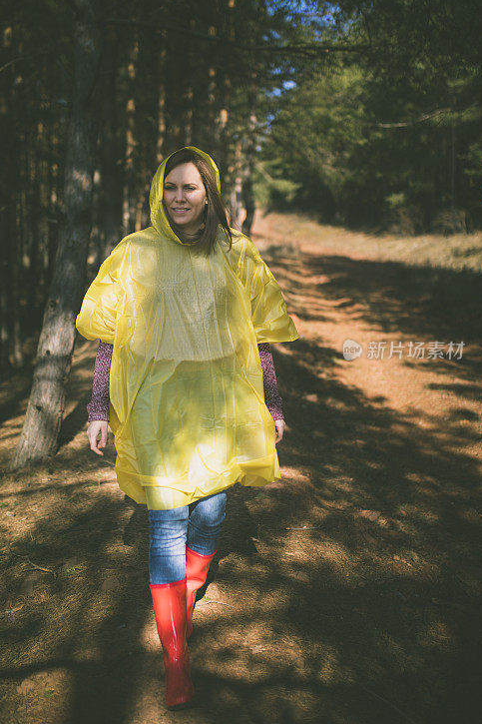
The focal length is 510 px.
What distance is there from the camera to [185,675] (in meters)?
2.01

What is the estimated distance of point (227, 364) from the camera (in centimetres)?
213

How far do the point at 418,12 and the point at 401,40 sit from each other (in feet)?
1.18

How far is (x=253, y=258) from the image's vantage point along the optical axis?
2.30m

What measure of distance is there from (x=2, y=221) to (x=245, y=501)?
7.16 m

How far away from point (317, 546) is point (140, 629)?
133 centimetres

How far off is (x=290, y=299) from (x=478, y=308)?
4.34 meters

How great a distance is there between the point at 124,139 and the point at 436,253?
10.8m

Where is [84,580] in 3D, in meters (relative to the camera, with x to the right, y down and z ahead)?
(-0.88, 1.23, 2.87)

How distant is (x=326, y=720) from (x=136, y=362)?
160cm

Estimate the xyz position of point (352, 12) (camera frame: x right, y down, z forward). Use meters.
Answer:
(1.01, -3.17, 4.52)

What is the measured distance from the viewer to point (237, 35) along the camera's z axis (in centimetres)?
717

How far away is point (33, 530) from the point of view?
348 cm

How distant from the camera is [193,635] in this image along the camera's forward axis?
245cm

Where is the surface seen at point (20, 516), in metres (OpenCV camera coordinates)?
(-1.62, 1.14, 3.73)

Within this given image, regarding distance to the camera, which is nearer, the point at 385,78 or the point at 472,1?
the point at 472,1

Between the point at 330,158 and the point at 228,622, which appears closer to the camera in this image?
the point at 228,622

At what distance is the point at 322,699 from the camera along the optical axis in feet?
7.00

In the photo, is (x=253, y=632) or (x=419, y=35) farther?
(x=419, y=35)

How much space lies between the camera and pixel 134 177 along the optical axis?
11551 mm

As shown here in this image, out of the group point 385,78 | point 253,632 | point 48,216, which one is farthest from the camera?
point 48,216

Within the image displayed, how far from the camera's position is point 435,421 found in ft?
20.2

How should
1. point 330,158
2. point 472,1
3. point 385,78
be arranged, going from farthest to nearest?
point 330,158
point 385,78
point 472,1
